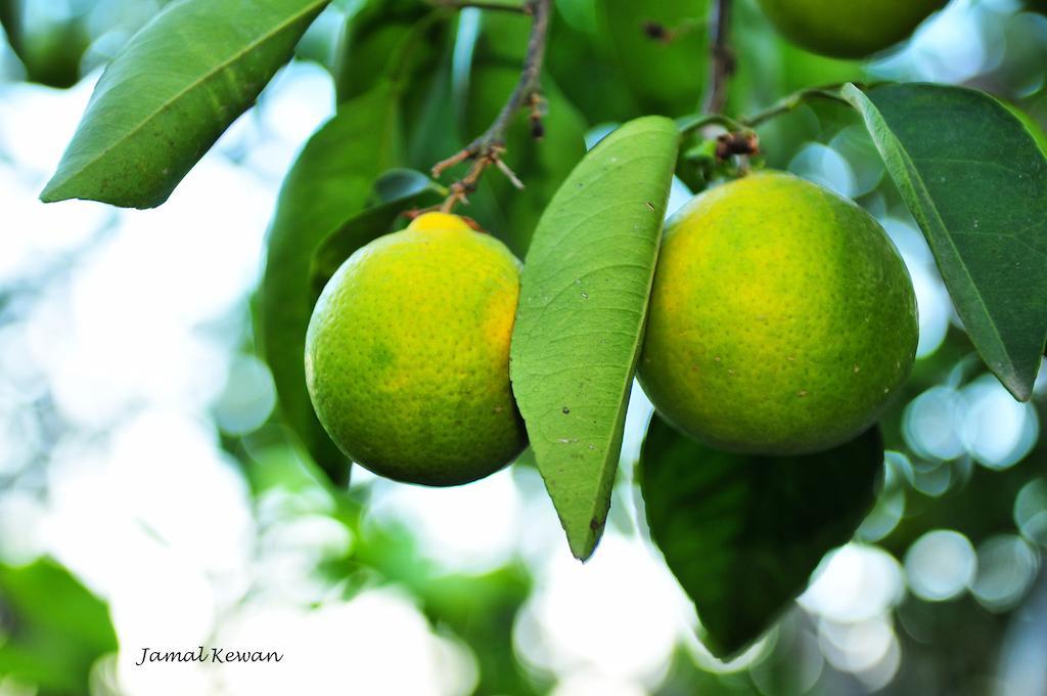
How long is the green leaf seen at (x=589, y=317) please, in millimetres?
It measures roughly 90 millimetres.
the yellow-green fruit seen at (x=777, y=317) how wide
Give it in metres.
The yellow-green fruit seen at (x=777, y=317): about 0.061 metres.
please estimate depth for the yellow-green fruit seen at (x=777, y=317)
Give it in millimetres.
It's roughly 333 millimetres from the lens.
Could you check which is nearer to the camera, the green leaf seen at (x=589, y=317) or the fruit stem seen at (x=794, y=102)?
The closer one is the green leaf.
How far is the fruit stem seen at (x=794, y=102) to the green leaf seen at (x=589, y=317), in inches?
roughly 3.8 inches
